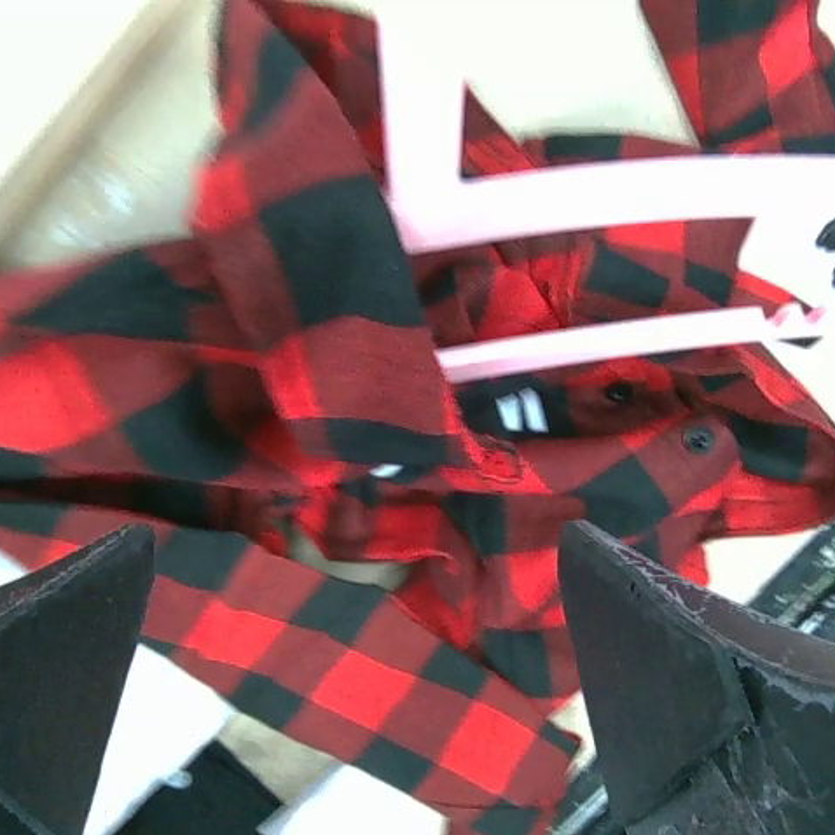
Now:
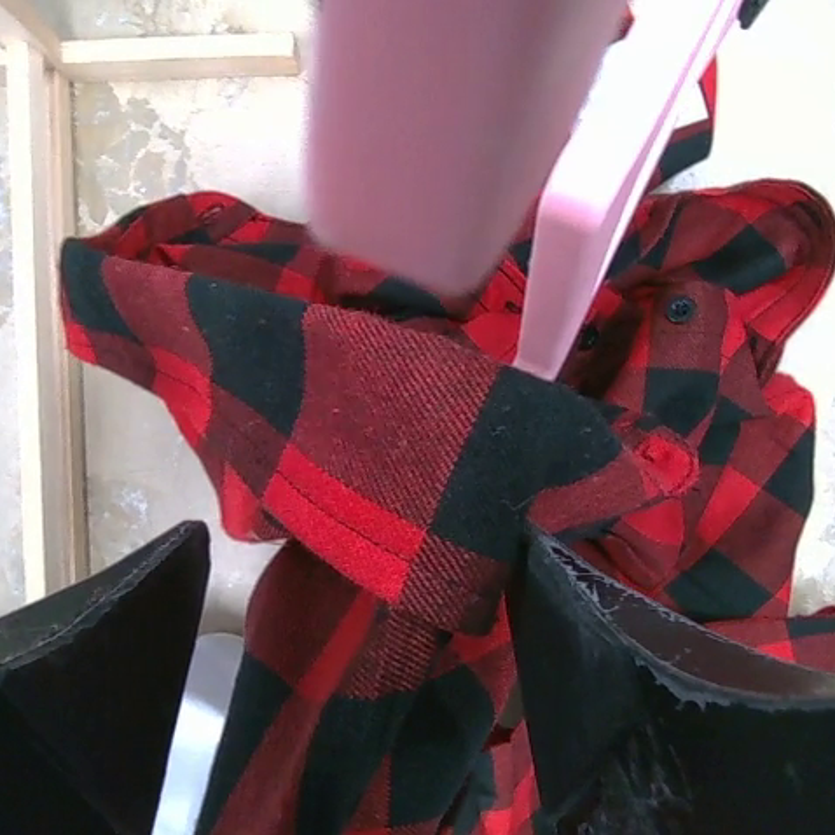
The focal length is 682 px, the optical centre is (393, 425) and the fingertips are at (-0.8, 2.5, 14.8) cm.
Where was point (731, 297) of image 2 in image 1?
[737, 468]
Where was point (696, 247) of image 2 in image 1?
[750, 404]
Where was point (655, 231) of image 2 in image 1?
[729, 365]
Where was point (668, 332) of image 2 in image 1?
[672, 446]
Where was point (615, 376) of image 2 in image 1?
[603, 435]
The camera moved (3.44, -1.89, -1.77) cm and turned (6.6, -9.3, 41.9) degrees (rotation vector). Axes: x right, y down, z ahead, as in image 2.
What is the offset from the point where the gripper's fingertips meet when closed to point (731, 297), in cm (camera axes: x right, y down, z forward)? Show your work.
Match in image 1: (737, 468)
Lens distortion: small
Without the rotation = (737, 468) rotated by (-6.6, 9.3, -41.9) degrees = (838, 243)
Disparity in x = 838 - 731 = 107 px
Pixels from centre = 838 - 393 = 445 px
Depth = (focal length * move right - pixels from centre * move ahead) / disparity = (682 * 3.44 - 445 * (-1.77)) / 107 = (2346.08 - (-787.65)) / 107 = 3133.73 / 107 = 29.3 cm
Right of the camera: about 14.7 cm
Down from the camera: about -5.5 cm
From the fingertips = (right, down, depth) - fingertips = (14.7, -5.5, 29.3) - (-0.8, 2.5, 14.8) = (15.5, -8.0, 14.5) cm
Between the fingers? no
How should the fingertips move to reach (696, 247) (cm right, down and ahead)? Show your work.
Match in image 1: (750, 404)
Lens distortion: small
Without the rotation = (750, 404) rotated by (-6.6, 9.3, -41.9) degrees = (797, 185)
Disparity in x = 797 - 696 = 101 px
Pixels from centre = 797 - 393 = 404 px
Depth = (focal length * move right - pixels from centre * move ahead) / disparity = (682 * 3.44 - 404 * (-1.77)) / 101 = (2346.08 - (-715.08)) / 101 = 3061.16 / 101 = 30.3 cm
Right of the camera: about 13.6 cm
Down from the camera: about -8.0 cm
From the fingertips = (right, down, depth) - fingertips = (13.6, -8.0, 30.3) - (-0.8, 2.5, 14.8) = (14.4, -10.5, 15.5) cm
Between the fingers? no
